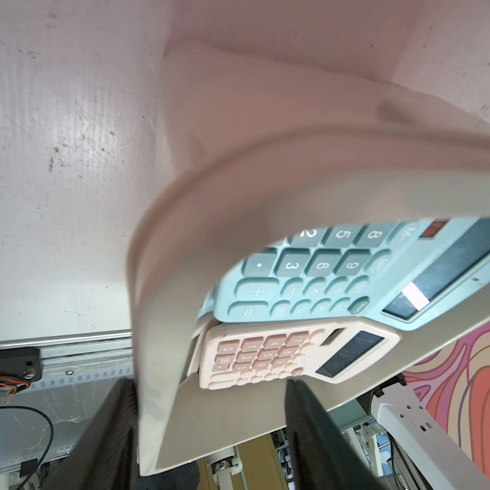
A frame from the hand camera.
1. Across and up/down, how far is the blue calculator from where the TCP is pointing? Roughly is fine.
right: 94 millimetres, then up: 1 millimetre
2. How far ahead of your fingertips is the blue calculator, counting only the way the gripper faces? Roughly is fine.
71 millimetres
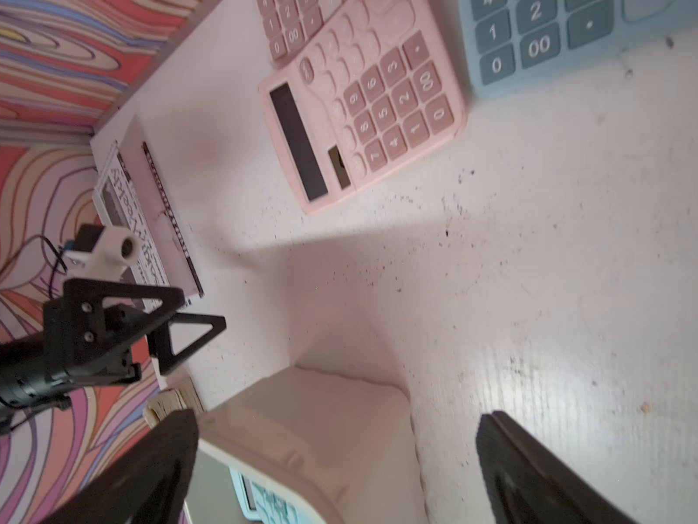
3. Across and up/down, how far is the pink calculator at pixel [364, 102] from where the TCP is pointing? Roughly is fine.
right: 14 millimetres, then up: 89 millimetres
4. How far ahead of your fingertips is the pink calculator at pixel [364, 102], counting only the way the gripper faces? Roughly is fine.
190 millimetres
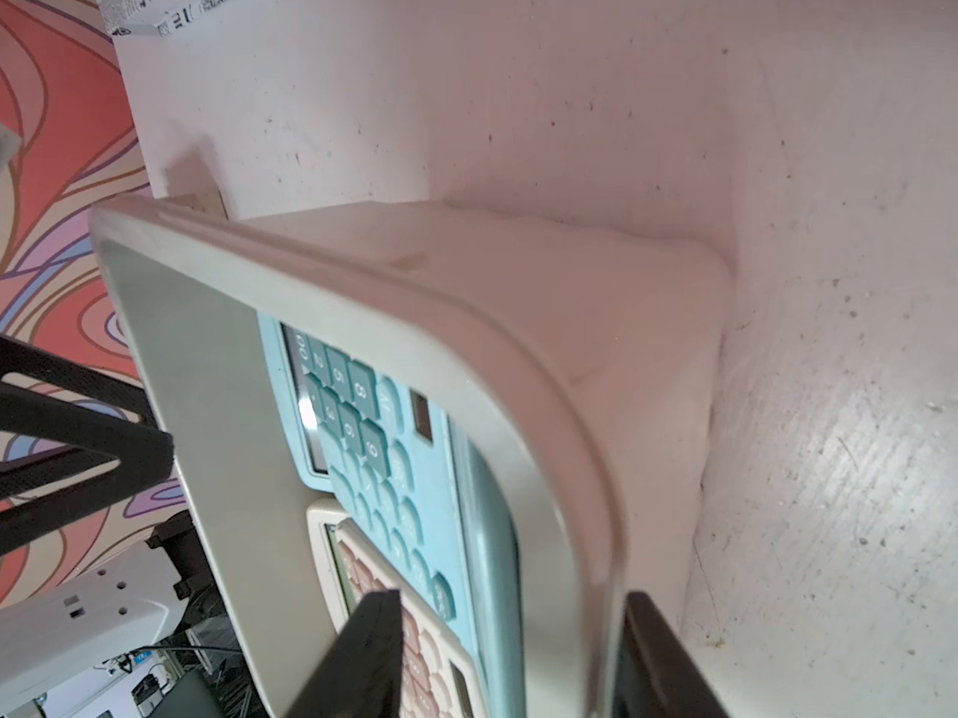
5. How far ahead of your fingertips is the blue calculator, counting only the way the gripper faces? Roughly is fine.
65 millimetres
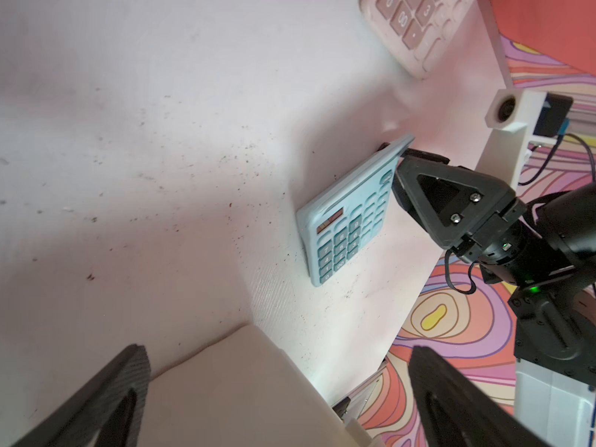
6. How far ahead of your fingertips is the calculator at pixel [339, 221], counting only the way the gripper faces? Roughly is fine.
145 millimetres
